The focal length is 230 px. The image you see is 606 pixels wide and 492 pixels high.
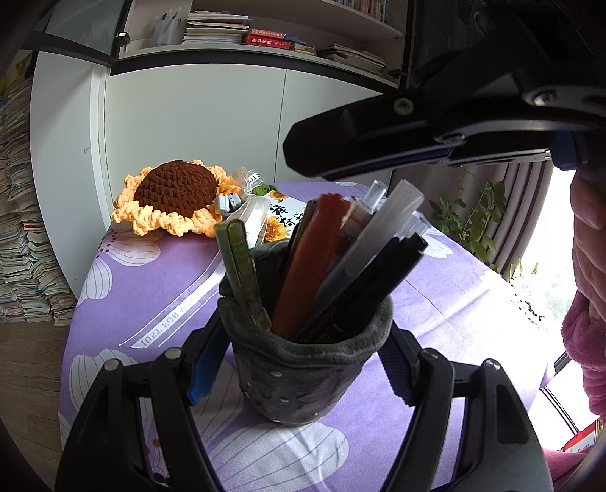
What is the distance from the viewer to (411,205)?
68mm

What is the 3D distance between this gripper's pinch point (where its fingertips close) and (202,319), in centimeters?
10.7

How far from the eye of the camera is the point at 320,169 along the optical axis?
2.56 inches

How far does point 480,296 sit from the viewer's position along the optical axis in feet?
0.831

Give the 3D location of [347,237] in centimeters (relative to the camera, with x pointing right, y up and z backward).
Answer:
(1.5, 0.3, -8.0)

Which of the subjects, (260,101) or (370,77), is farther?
(370,77)

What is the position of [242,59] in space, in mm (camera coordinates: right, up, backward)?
(-174, 530, -479)

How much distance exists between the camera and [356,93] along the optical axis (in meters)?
0.668

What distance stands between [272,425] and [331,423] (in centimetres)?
3.9

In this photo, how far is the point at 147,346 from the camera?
0.478 feet

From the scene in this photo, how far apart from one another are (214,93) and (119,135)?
0.288 metres

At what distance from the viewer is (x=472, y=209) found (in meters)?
0.657

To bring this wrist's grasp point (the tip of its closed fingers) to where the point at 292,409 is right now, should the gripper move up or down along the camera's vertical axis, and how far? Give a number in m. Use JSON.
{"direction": "down", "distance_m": 0.045}

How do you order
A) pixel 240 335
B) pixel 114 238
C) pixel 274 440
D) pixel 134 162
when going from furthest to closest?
pixel 134 162 → pixel 114 238 → pixel 274 440 → pixel 240 335

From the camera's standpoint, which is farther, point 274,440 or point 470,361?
point 470,361

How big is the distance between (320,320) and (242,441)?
103 mm

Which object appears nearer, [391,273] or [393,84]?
[391,273]

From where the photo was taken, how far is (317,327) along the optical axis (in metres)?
0.088

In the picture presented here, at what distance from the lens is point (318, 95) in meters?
0.625

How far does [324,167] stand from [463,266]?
361 millimetres

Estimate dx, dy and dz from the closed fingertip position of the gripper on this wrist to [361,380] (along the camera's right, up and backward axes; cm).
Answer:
(4.4, -6.7, -2.2)

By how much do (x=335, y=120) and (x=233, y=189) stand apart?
10.98 inches

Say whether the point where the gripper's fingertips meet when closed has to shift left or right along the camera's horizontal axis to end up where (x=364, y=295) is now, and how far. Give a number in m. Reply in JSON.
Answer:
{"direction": "right", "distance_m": 0.021}

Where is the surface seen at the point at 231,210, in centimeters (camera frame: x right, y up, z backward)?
(-9.5, 4.8, -29.2)

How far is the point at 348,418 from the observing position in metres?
0.126

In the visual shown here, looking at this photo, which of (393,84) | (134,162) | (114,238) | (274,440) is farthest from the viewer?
(393,84)

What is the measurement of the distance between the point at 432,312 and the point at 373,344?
0.641 ft
